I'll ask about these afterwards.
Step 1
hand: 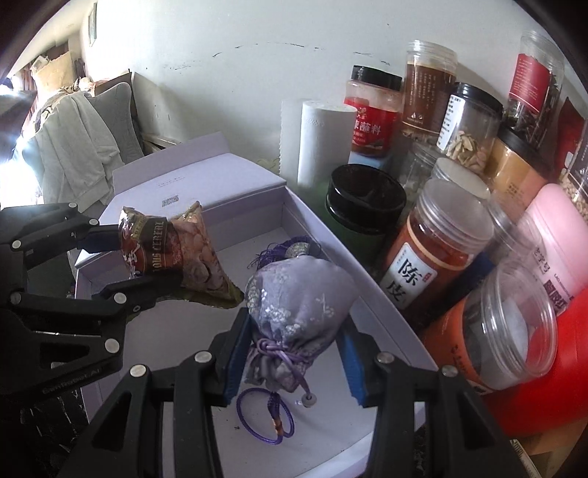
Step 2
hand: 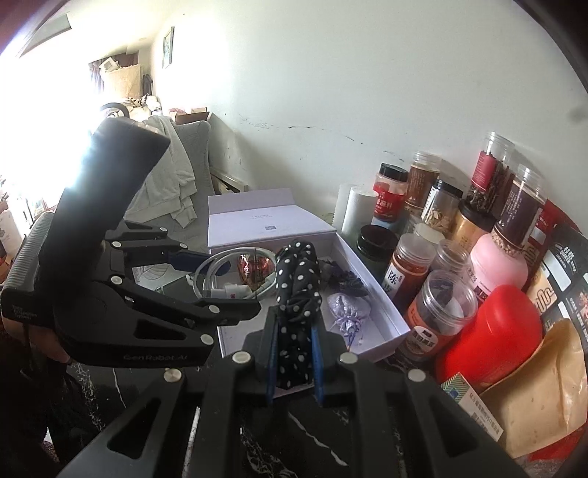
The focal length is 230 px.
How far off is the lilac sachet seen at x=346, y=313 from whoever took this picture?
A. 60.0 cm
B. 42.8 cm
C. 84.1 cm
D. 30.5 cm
D.
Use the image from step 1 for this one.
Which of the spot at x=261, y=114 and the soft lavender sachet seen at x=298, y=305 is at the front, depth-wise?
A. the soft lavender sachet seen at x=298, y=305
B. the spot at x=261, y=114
A.
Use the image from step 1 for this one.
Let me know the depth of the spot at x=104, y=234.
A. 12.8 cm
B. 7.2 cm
A.
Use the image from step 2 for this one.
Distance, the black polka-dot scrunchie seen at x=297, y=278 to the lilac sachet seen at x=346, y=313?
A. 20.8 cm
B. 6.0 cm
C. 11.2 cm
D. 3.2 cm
A.
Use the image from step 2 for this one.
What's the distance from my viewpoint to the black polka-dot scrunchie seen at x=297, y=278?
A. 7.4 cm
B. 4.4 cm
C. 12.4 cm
C.
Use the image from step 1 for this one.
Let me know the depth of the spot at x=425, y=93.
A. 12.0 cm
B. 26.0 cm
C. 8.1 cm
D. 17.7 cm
D.
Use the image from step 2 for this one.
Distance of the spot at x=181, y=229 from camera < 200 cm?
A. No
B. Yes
B.
